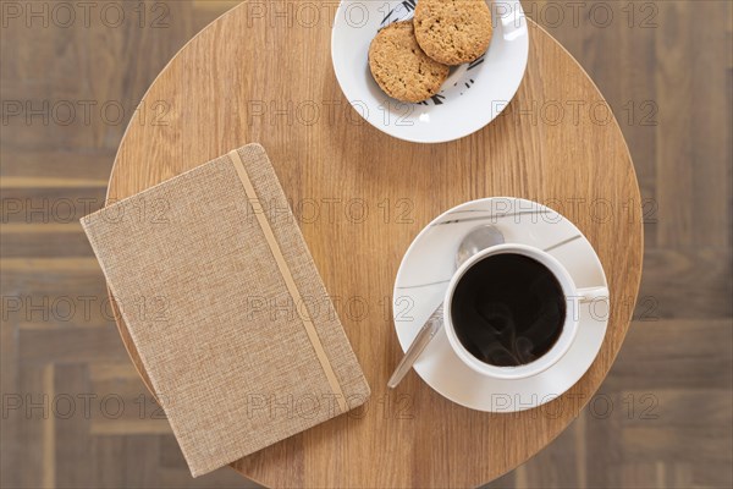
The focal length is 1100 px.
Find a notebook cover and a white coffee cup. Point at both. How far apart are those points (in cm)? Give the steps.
Notebook cover: pixel (226, 308), depth ~ 81.9 cm
White coffee cup: pixel (567, 325), depth ~ 75.2 cm
Offset across the image ~ 24.1 cm
Depth offset = 81.9 - 75.2 = 6.7 cm
Distance = sqrt(offset across the image**2 + depth offset**2) = sqrt(24.1**2 + 6.7**2) = 25.0 cm
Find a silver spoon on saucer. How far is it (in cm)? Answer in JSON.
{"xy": [436, 317], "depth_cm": 79.5}
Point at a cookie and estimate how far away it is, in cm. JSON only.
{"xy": [404, 65], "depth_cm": 81.8}
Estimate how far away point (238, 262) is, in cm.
81.9
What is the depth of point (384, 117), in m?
0.819
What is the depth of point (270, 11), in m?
0.837
